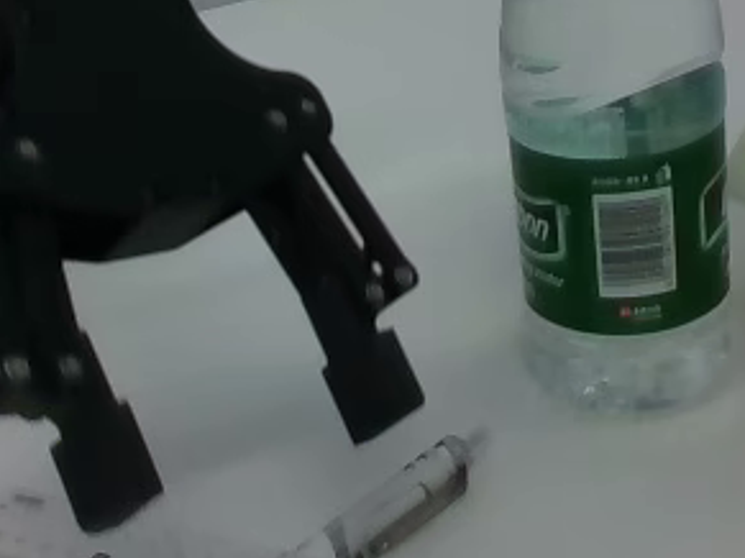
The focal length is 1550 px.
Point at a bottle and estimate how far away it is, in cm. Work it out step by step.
Pixel: (615, 34)
Opposite edges: (502, 82), (723, 77)
Apparent span = sqrt((723 - 502)^2 + (82 - 77)^2) = 221 px
Real span: about 5.7 cm
Depth = focal length * real span / apparent span = 1550 * 5.7 / 221 = 40.0 cm
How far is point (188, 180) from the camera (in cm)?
31.2
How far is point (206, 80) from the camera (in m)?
0.322
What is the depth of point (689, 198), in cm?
40.7
